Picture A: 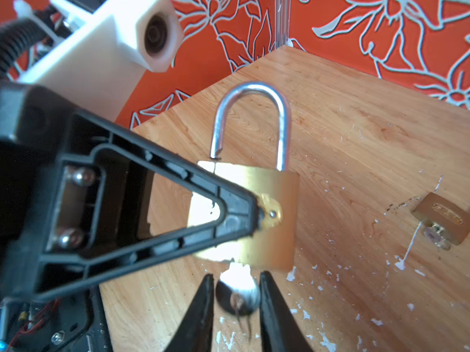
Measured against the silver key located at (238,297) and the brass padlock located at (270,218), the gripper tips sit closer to the silver key.
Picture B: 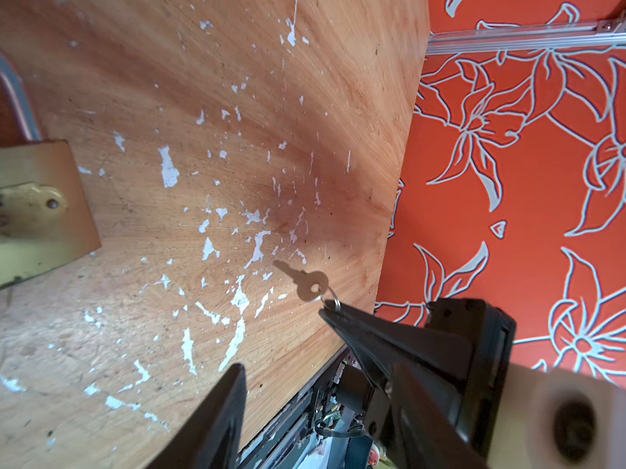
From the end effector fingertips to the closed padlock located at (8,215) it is 0.108 m.
